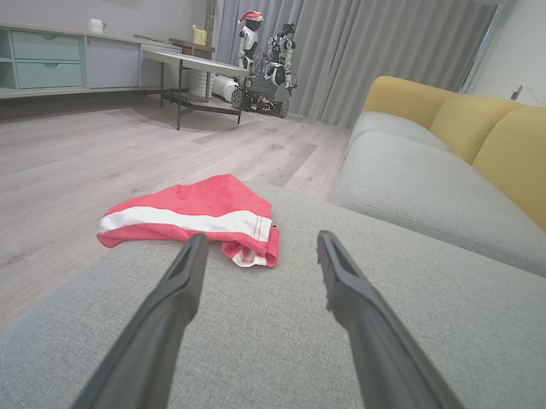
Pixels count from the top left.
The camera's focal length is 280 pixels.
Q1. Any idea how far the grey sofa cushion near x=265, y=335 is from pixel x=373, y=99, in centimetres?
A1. 297.4 cm

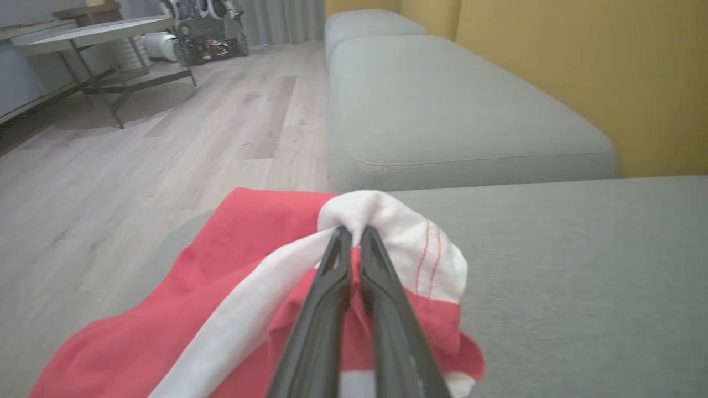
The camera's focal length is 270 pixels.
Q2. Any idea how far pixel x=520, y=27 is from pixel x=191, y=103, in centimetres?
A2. 179.9 cm

